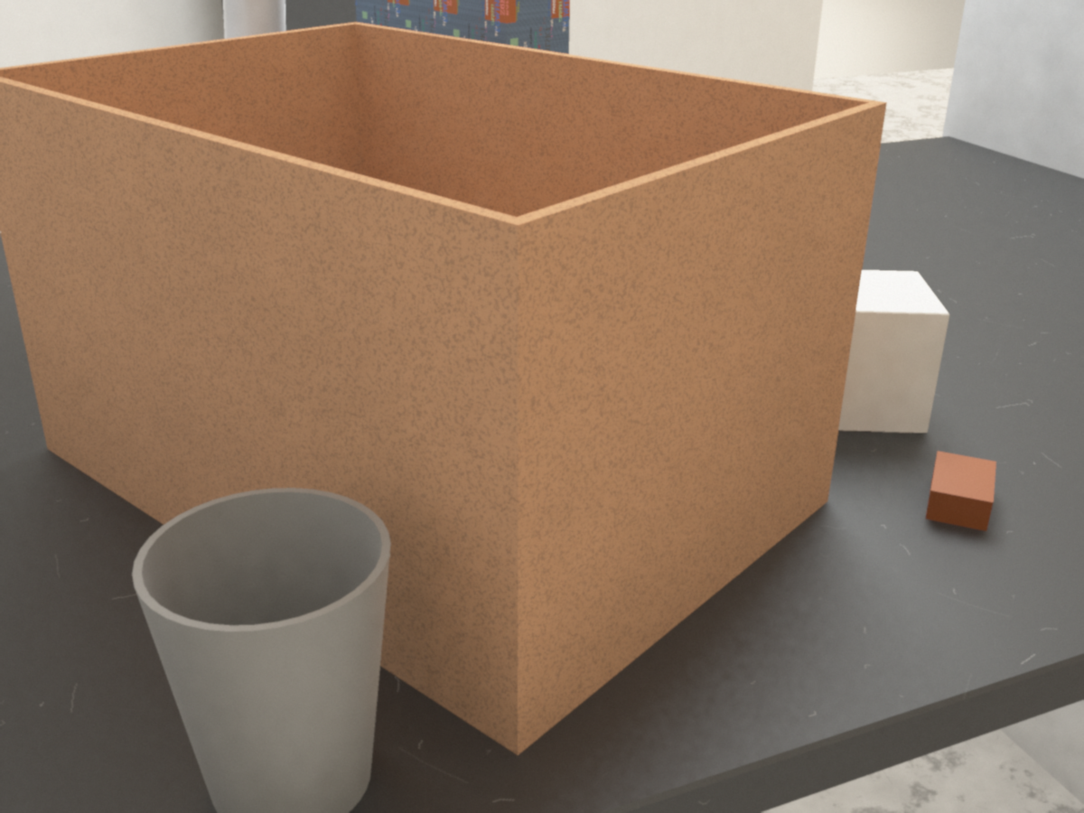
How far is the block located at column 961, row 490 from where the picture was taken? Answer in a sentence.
I'd say 596 mm.

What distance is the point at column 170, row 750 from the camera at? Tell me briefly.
Approximately 444 mm.

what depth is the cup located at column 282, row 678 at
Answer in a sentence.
That's 360 mm.

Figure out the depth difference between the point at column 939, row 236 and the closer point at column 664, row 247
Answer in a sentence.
That's about 640 mm.

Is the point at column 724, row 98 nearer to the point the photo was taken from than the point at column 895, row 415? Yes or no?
yes

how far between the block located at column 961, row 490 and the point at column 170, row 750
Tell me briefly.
About 416 mm, straight-line.

